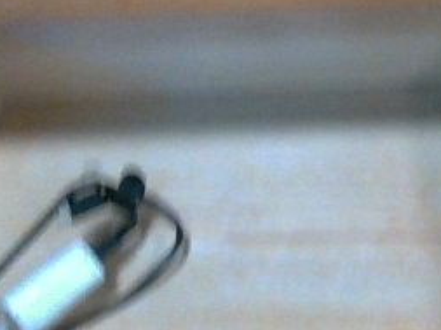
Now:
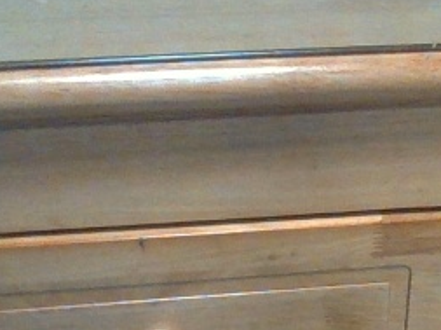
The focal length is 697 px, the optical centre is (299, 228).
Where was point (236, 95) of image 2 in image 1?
out of view
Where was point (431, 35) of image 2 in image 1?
out of view
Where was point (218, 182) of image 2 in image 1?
out of view
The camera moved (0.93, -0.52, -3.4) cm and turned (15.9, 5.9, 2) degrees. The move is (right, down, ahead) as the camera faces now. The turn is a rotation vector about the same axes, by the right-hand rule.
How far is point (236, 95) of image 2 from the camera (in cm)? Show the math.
Match in image 1: out of view, so can't triangulate
Estimated depth ≈ 32.7 cm
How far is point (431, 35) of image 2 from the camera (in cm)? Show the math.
Match in image 1: out of view, so can't triangulate
Estimated depth ≈ 35.3 cm
